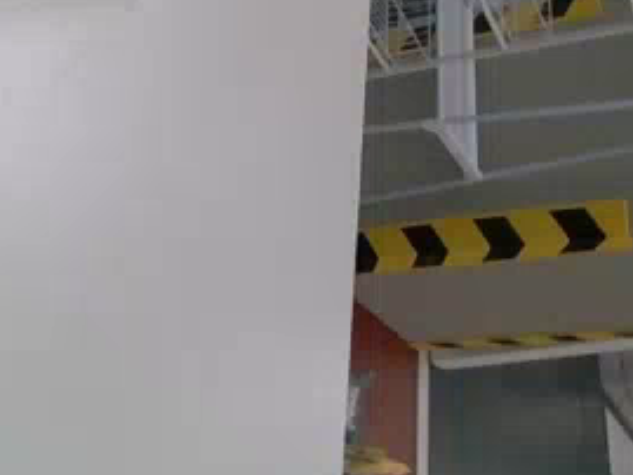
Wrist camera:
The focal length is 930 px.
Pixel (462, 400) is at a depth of 3648 millimetres.
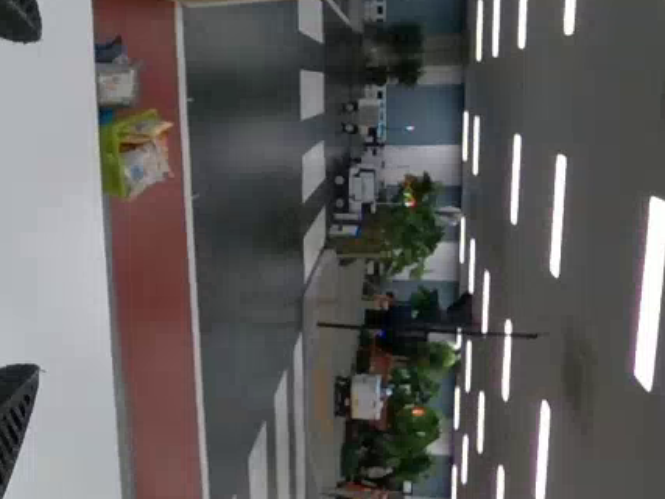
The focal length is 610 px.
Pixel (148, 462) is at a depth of 2747 millimetres.
